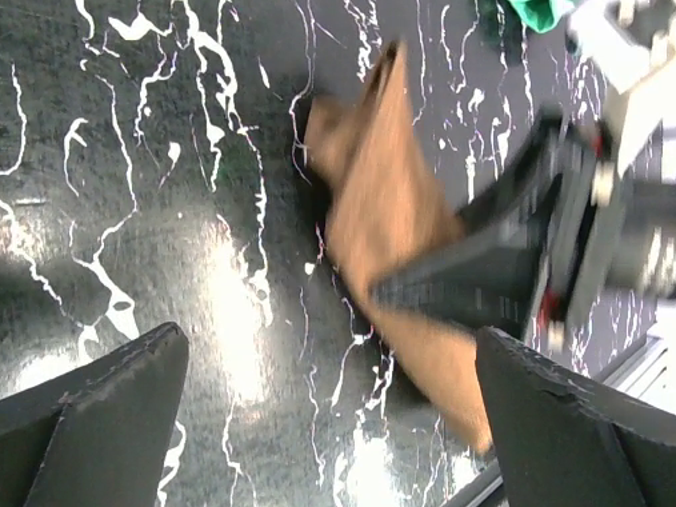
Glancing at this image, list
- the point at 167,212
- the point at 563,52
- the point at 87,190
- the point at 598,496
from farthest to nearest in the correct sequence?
the point at 563,52
the point at 167,212
the point at 87,190
the point at 598,496

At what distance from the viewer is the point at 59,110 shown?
0.603 ft

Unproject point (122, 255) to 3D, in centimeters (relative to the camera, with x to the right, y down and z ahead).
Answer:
(-8.4, 0.1, 20.2)

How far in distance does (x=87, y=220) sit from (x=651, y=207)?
0.230 metres

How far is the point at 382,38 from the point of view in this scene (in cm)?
29.6

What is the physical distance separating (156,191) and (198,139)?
1.16 inches

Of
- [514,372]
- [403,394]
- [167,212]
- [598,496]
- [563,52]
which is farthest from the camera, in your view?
[563,52]

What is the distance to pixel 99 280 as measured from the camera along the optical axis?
196 millimetres

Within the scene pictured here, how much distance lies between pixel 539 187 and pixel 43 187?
186mm

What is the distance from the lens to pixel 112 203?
0.198 metres

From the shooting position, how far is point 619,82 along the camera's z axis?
0.663 feet

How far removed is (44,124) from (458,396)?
243 millimetres

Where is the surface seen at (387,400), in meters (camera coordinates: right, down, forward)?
(0.031, 0.092, 0.320)

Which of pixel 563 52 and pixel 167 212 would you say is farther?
pixel 563 52

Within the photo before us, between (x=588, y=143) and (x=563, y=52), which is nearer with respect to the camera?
(x=588, y=143)

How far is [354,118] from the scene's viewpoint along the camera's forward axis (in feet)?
0.807

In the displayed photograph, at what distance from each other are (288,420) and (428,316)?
90 millimetres

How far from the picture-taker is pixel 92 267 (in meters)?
0.194

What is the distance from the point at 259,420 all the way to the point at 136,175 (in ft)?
0.423

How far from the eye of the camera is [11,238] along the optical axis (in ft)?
0.576

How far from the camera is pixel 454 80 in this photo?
34.7 cm

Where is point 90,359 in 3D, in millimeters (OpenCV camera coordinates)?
(-94, 40, 195)
